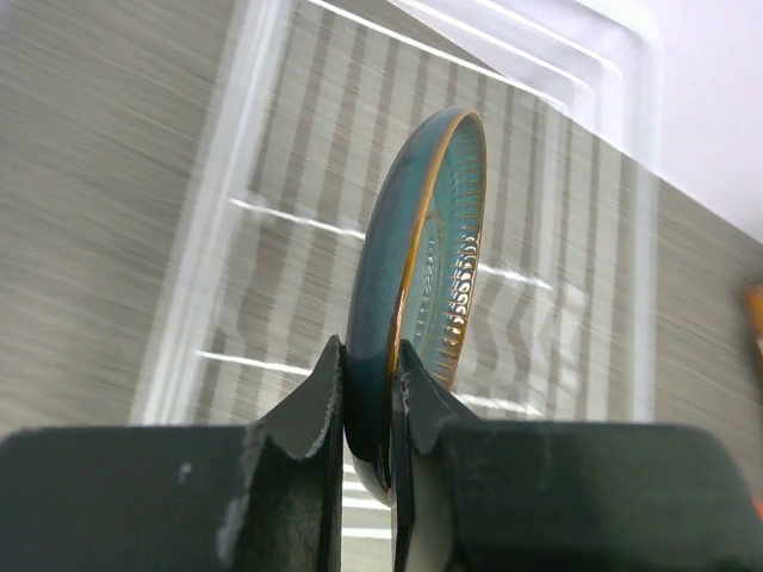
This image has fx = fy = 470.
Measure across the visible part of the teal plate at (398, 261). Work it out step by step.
Real size: about 10.6 cm
Opposite edges: (373, 492), (449, 109)
Size in the image = sqrt((449 - 373)^2 + (492 - 109)^2) = 390 px
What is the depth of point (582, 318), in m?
0.459
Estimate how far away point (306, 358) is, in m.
0.352
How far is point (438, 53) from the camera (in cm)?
43.8
